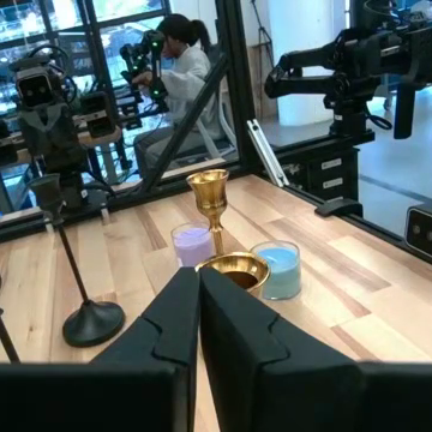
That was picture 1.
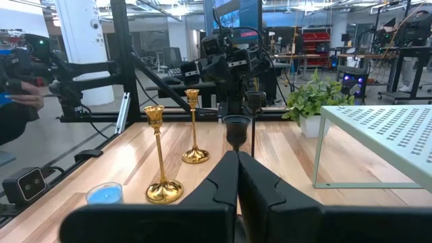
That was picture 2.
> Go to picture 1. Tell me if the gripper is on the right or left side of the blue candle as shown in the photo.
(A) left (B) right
(A) left
